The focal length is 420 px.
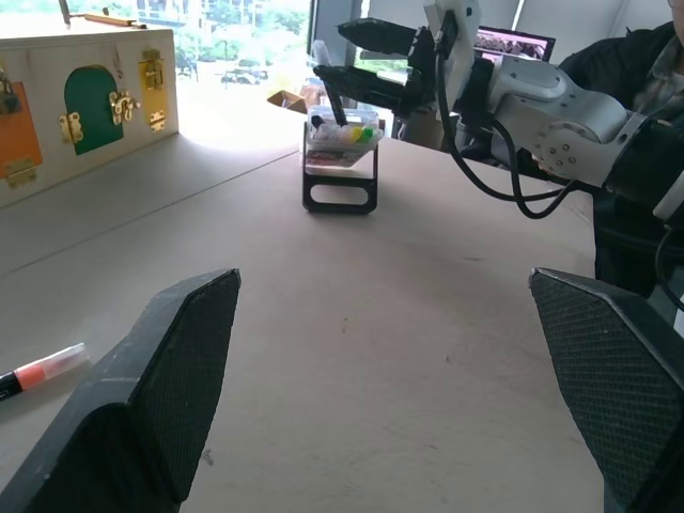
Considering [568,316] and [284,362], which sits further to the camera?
[284,362]

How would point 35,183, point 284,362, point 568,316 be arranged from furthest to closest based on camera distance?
1. point 35,183
2. point 284,362
3. point 568,316

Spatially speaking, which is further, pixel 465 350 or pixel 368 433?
pixel 465 350

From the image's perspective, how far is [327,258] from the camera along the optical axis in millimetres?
348

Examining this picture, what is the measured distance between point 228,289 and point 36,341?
7.89 inches

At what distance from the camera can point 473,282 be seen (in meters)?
0.34

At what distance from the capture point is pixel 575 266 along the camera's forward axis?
381 mm

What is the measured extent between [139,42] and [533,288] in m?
0.47

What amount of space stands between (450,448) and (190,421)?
17.8 centimetres

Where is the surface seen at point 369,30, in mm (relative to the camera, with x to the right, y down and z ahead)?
(22, -190, 350)

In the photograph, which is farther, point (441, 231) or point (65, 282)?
point (441, 231)

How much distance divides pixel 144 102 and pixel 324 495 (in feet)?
1.45

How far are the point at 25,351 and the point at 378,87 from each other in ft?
0.98

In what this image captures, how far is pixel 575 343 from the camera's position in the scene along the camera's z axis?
0.271 ft

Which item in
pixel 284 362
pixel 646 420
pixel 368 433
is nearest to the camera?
pixel 646 420

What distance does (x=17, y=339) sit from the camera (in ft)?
0.76

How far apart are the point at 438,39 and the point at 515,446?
262 mm

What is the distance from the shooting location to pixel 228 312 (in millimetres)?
95

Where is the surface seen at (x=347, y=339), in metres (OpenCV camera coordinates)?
(0.004, 0.052, 0.271)

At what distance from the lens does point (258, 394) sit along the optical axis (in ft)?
0.74

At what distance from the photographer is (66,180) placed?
386 millimetres

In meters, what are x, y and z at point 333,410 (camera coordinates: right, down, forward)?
(-0.004, 0.081, 0.223)

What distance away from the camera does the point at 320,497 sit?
0.603 ft
